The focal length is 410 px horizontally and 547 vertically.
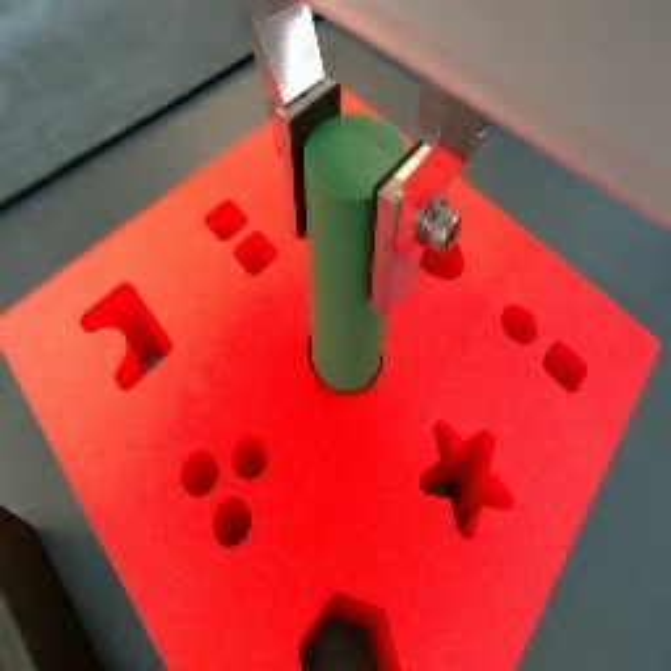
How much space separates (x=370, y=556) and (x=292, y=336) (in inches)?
3.14

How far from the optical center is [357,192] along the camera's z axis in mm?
117

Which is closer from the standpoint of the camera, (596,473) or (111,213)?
(596,473)

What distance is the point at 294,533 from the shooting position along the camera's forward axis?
0.501ft

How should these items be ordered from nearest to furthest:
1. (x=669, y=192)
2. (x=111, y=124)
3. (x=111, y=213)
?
(x=669, y=192) → (x=111, y=213) → (x=111, y=124)

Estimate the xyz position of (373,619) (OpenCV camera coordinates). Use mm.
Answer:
(17, 81, 154)

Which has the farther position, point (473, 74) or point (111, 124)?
point (111, 124)

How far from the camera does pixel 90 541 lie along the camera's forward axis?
0.193 meters

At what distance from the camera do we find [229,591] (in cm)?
14.3

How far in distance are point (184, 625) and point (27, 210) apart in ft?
0.831

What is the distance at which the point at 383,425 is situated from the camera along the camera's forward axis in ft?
0.569

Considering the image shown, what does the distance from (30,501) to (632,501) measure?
1.014 feet

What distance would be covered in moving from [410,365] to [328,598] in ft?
0.270

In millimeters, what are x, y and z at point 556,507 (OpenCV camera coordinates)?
(92, 52, 162)

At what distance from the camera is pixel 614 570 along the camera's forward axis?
7.88 inches

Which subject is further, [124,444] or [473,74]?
[124,444]

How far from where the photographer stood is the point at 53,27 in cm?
29.0

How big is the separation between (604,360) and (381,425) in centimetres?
11.3

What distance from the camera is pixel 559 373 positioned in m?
0.204

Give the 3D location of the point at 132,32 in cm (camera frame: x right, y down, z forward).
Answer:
(-15.2, -17.7, 31.5)

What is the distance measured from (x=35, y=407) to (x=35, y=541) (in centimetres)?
5.4

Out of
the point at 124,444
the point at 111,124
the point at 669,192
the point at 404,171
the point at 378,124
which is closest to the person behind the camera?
the point at 669,192

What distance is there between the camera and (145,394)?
17.4cm
